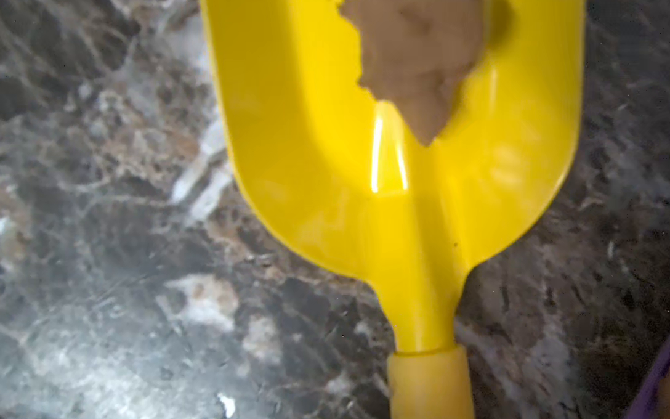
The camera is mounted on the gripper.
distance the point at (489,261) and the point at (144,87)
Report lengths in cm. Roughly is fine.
8 cm.
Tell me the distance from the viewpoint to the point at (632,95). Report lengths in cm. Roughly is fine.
9 cm.
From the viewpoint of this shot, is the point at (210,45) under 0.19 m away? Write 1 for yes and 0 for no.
1
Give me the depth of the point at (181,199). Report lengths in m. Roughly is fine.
0.10 m.
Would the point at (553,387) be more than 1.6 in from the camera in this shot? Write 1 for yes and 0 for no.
1
